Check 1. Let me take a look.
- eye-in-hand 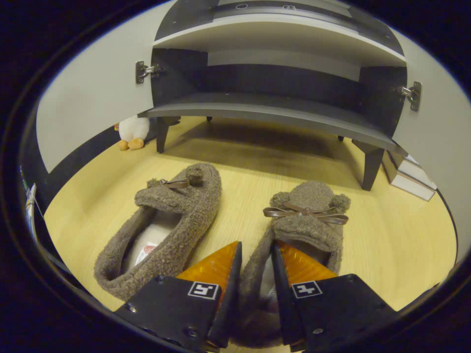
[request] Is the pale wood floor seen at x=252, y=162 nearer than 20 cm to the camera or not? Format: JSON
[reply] {"answer": false}
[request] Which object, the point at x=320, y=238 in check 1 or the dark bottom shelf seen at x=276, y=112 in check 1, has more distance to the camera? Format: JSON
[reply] {"answer": "dark bottom shelf seen at x=276, y=112 in check 1"}
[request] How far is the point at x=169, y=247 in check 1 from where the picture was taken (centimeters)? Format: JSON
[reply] {"answer_cm": 12.0}
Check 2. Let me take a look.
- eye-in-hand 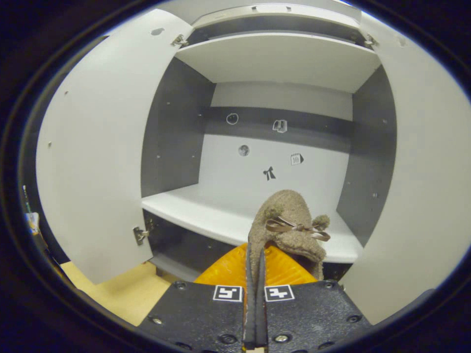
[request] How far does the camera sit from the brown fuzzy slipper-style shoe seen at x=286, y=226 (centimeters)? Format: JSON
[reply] {"answer_cm": 14.6}
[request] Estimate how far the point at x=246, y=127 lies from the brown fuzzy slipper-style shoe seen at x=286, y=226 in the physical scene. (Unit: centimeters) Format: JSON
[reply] {"answer_cm": 41.7}
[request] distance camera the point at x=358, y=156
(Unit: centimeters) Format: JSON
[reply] {"answer_cm": 30.4}
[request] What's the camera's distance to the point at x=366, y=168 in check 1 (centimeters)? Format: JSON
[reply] {"answer_cm": 22.1}
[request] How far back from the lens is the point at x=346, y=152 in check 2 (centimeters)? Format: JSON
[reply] {"answer_cm": 37.6}
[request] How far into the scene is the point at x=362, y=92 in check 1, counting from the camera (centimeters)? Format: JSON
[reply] {"answer_cm": 26.1}
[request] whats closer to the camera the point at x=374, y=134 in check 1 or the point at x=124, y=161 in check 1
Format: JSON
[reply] {"answer": "point at x=374, y=134 in check 1"}
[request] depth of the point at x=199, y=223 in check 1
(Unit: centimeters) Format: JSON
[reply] {"answer_cm": 15.7}
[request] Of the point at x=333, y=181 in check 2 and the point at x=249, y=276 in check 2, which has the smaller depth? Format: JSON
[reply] {"answer": "point at x=249, y=276 in check 2"}
